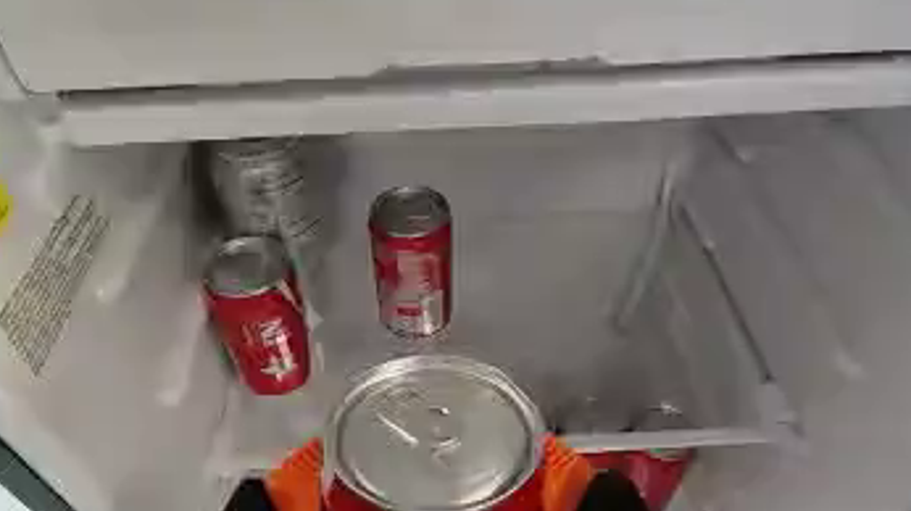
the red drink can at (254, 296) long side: 10.9 centimetres
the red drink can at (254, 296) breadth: 5.4 centimetres
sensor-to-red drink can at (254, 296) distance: 38.7 centimetres
